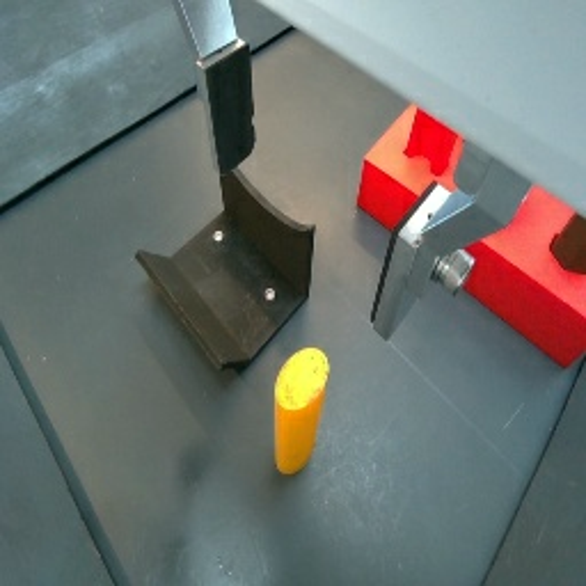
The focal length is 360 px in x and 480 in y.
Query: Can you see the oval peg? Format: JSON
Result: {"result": true}
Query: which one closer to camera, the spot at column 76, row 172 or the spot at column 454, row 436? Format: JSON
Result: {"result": "spot at column 454, row 436"}
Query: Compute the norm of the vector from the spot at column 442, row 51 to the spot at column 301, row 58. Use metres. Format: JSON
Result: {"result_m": 0.518}
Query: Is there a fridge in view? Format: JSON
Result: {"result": false}
